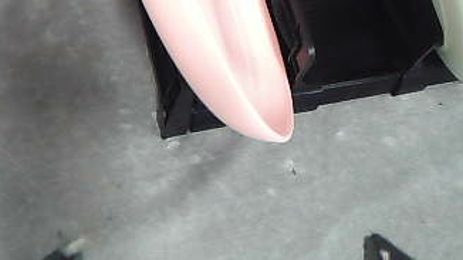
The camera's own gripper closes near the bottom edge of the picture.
From the viewpoint of this photo, the pink plate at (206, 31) is 256 millimeters away.
Lining the jaws up with the pink plate requires a translation of 9 millimeters to the left and 8 millimeters up.
To be in line with the rack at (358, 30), the fingertips should slide 91 millimeters to the right.
Seen from the camera, the rack lies at a depth of 444 millimeters.
